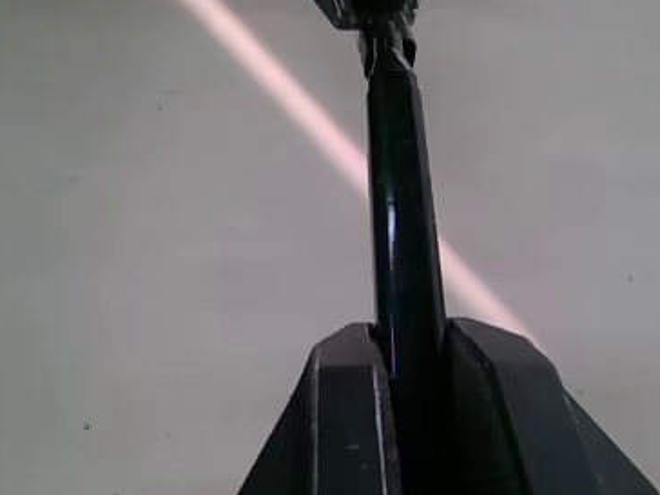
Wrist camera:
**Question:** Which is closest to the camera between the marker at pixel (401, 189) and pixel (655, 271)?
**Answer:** The marker at pixel (401, 189), I think.

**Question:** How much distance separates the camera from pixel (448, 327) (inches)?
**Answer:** It's 3.6 inches away.

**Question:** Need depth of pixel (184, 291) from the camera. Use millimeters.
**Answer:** Roughly 221 millimeters from the viewpoint.

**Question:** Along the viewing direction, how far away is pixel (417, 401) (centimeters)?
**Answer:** The depth is 8.3 centimeters.

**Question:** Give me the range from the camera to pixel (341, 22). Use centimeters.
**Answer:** Close to 13.1 centimeters.

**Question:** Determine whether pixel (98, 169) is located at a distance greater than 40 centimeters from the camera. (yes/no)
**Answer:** no

